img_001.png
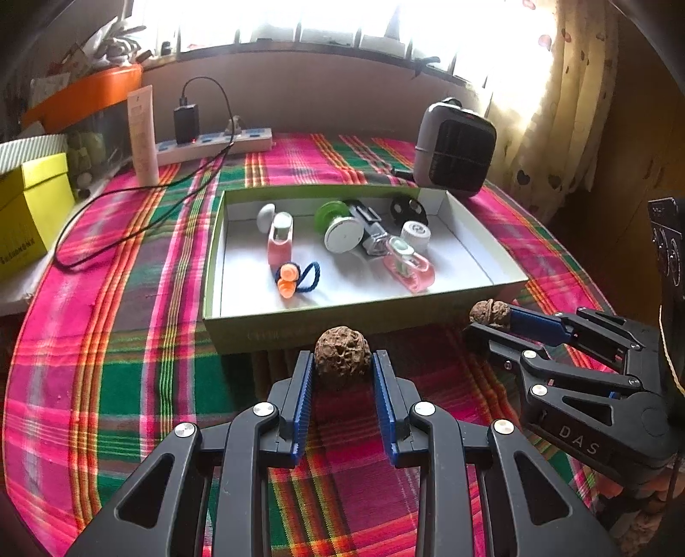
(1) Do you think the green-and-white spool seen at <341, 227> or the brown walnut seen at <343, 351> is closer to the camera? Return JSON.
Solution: {"value": "brown walnut"}
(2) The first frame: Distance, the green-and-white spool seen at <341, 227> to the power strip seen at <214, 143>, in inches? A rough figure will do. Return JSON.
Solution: {"value_in": 12}
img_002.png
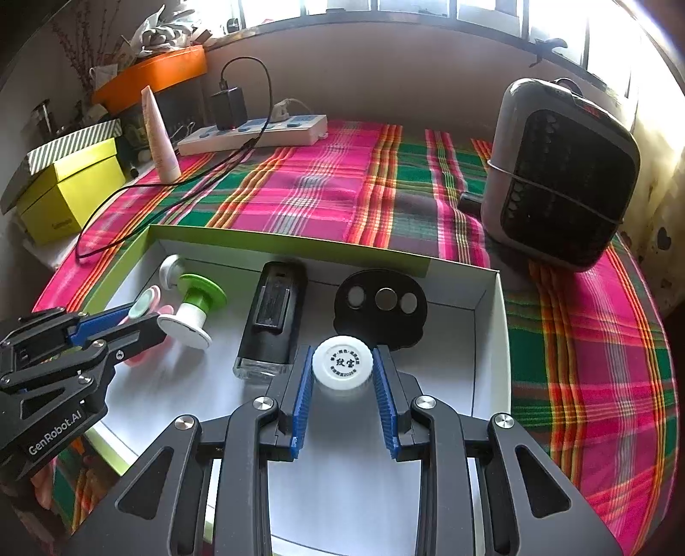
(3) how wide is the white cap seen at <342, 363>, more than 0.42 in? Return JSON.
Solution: {"value": true}
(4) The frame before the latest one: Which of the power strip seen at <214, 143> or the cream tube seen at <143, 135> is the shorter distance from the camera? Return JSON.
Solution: {"value": "cream tube"}
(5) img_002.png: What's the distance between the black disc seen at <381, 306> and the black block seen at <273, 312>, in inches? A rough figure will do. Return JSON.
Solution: {"value_in": 2}
